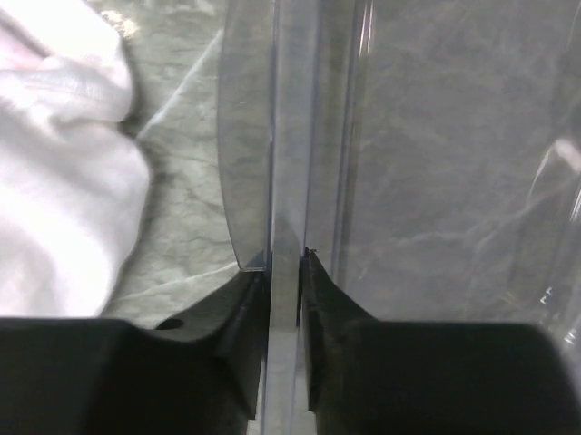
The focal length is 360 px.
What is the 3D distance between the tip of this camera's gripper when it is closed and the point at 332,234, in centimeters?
7.8

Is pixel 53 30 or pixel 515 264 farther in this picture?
pixel 515 264

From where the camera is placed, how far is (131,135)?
17.6cm

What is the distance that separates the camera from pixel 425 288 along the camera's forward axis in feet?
0.838

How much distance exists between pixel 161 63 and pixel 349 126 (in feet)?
0.336

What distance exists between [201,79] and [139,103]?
0.033 m

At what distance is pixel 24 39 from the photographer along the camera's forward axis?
146mm

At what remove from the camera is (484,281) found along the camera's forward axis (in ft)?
0.876

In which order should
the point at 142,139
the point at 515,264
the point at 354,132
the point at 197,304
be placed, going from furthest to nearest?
the point at 515,264
the point at 354,132
the point at 142,139
the point at 197,304

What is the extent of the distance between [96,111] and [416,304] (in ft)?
0.751

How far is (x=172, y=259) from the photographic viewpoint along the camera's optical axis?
20.2cm

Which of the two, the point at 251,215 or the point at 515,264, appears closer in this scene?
the point at 251,215

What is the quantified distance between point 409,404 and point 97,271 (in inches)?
6.82

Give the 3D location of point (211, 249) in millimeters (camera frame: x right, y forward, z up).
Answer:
(-50, 206, -20)

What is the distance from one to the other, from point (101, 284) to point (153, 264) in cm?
3.2

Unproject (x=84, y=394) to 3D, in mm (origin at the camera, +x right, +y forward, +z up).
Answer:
(-18, 30, -15)

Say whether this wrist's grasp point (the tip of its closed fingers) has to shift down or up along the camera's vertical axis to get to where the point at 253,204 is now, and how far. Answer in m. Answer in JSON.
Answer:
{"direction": "up", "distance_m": 0.025}

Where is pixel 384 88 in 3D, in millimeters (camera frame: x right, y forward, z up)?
(49, 200, 72)

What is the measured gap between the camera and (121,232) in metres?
0.164

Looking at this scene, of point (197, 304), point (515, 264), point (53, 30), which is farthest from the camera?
point (515, 264)

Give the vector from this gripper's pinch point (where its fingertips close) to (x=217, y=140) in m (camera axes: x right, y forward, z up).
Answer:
(-0.037, 0.038, 0.058)

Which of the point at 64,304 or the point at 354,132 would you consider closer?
the point at 64,304

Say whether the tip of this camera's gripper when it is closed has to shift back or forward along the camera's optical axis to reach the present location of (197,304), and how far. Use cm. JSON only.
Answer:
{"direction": "back", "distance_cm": 5.9}

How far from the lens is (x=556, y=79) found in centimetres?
22.6

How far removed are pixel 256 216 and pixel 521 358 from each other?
180 millimetres

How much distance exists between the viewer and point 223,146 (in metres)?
0.189

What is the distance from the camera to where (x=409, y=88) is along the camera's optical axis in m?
0.204
